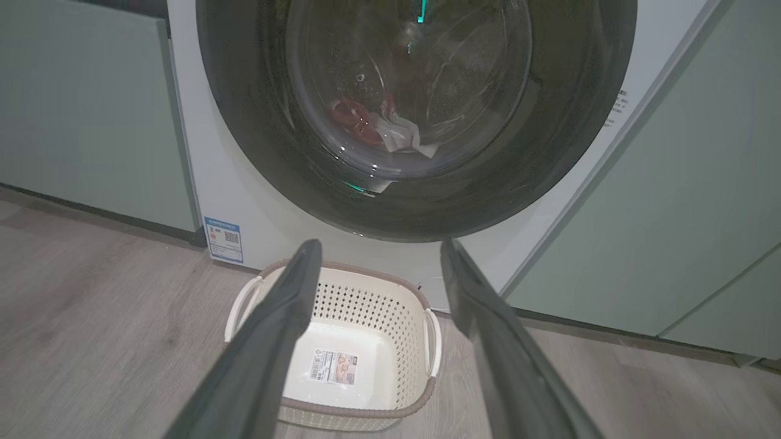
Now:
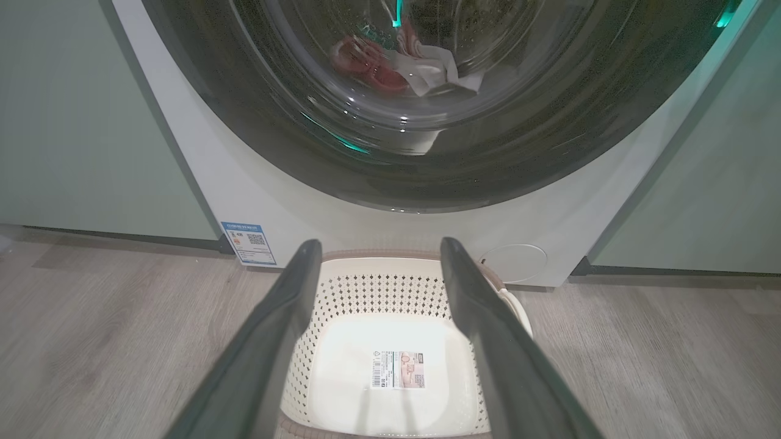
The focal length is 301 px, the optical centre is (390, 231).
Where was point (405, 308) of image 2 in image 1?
[349, 317]
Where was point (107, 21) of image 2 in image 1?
[158, 45]
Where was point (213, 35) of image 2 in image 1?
[247, 83]
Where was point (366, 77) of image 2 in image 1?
[352, 128]
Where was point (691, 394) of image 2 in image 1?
hidden
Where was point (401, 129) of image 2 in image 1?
[371, 174]
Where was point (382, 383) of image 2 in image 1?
[318, 376]
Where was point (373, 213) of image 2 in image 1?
[338, 233]
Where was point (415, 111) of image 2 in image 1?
[383, 163]
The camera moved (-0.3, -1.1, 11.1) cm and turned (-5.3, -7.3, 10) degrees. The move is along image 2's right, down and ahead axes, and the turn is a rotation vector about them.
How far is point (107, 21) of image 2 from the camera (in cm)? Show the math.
In image 1: (158, 45)
Lens distortion: too large to triangulate
Estimated depth ~ 30.5 cm
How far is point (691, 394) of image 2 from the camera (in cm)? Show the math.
In image 1: hidden, so can't triangulate
Estimated depth ~ 45.8 cm
